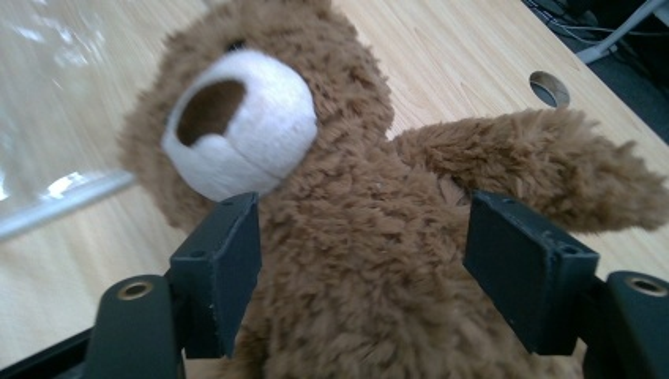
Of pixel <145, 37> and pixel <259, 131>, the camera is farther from pixel <145, 37>.
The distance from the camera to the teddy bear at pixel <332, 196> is 0.14 meters.
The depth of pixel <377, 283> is 0.13 meters.
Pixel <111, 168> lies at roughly 0.21 meters from the camera.
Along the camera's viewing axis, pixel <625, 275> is 0.06 meters out.
